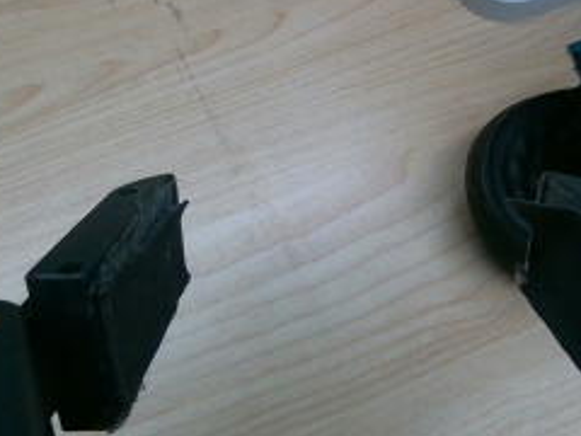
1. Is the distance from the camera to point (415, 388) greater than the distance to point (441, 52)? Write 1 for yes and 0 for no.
0
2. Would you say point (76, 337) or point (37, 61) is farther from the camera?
point (37, 61)
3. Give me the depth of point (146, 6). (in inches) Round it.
10 inches
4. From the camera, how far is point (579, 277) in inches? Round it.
3 inches
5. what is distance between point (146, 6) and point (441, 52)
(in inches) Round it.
6 inches
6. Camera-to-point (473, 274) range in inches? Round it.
8 inches
